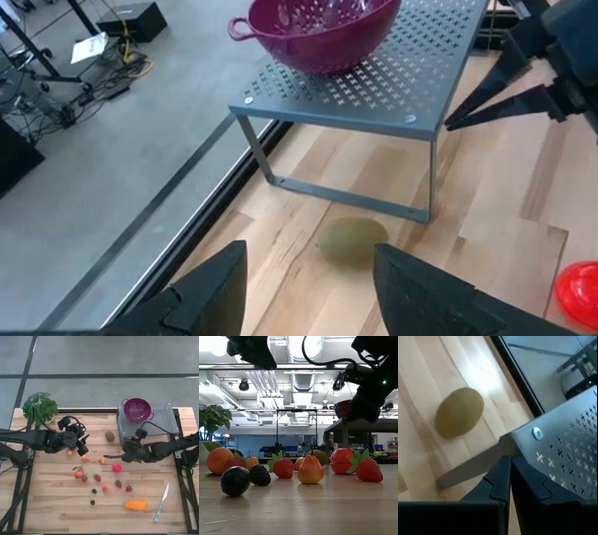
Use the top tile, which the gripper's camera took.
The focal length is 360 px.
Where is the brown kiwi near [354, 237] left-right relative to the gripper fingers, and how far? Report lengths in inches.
The arm's lateral step to align the jaws with the brown kiwi near [354, 237] is 2.5 inches right.

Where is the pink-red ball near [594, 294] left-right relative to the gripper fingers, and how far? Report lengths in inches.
The arm's lateral step to align the jaws with the pink-red ball near [594, 294] is 9.0 inches right.

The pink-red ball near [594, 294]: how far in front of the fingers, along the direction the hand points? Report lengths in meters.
Only counting the approach direction, the pink-red ball near [594, 294] is forward of the fingertip plane by 0.135 meters.

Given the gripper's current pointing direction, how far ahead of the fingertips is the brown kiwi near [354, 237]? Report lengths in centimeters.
The remaining forward travel before the fingers are even with the brown kiwi near [354, 237] is 22.4 centimeters.

